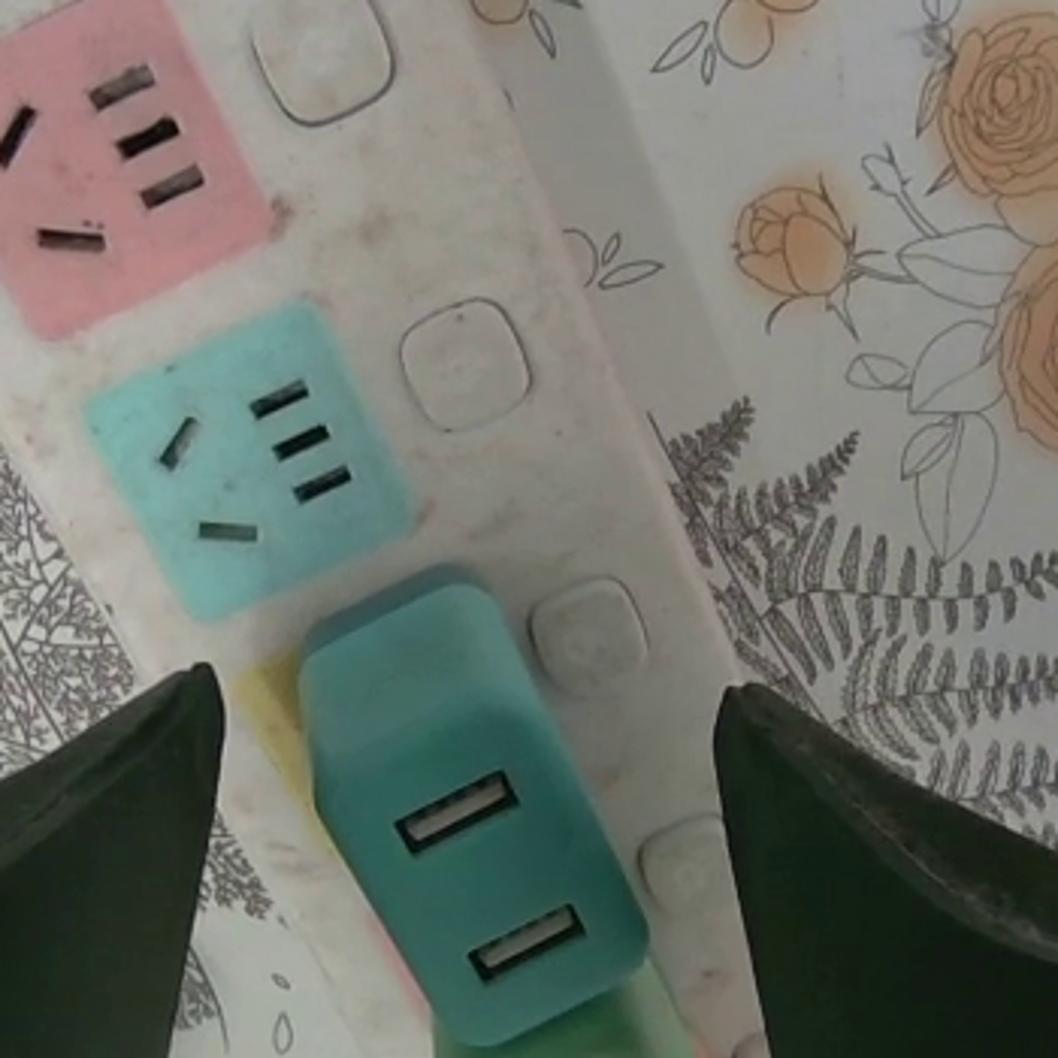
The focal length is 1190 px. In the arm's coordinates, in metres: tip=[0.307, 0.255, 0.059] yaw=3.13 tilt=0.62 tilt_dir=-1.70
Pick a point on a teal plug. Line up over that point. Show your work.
Teal plug: at (445, 844)
Going straight down, the gripper lands at: (466, 704)
Gap right in the picture ≈ -0.004 m
Gap up in the picture ≈ -0.004 m
Picture right, in the arm's axes = (cos(yaw), sin(yaw)) = (cos(3.13), sin(3.13)) = (-1.000, 0.012)
Picture up, in the arm's axes = (-sin(yaw), cos(yaw)) = (-0.012, -1.000)
Move = gap right × picture right + gap up × picture up = -0.004 × (-1.000, 0.012) + (-0.004) × (-0.012, -1.000) = (0.004, 0.004) m
Target = tip + move = (0.307, 0.255) + (0.004, 0.004) = (0.311, 0.259) m
Distance to move = √(0.004² + 0.004²) = 0.006 m
Lined up before moving (within 0.02 m)? 0.006 < 0.02, so yes
